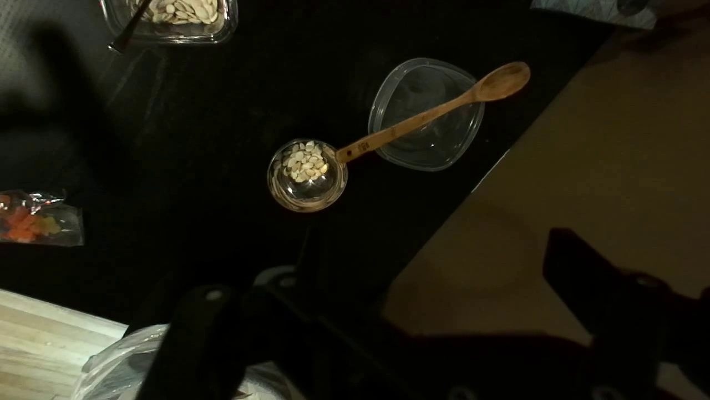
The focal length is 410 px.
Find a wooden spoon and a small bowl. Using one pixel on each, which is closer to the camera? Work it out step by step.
Wooden spoon: pixel (499, 85), depth ~ 58.5 cm
Small bowl: pixel (307, 196), depth ~ 65.9 cm
Depths: 58.5 < 65.9
Closer: wooden spoon
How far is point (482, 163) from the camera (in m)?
0.77
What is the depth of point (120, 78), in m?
0.55
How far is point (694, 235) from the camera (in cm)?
47.9
